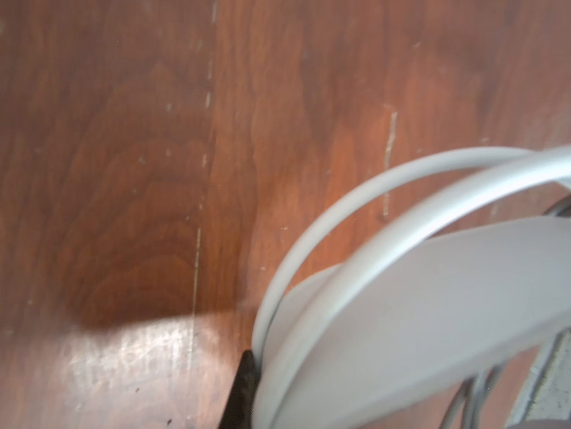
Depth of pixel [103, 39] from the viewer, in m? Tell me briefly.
Pixel [103, 39] lies at roughly 0.064 meters from the camera.

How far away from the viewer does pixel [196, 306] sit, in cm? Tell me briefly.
The camera is separated from pixel [196, 306] by 9.7 centimeters.

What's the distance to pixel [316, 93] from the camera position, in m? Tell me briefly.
From where the picture was taken, pixel [316, 93] is about 0.104 meters away.

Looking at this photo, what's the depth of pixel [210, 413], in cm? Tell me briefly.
Pixel [210, 413] appears at a camera distance of 11.4 centimeters.

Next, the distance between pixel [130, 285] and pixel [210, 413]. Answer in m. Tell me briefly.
The estimated distance from pixel [210, 413] to pixel [130, 285] is 0.078 meters.

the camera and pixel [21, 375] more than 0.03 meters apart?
Yes.

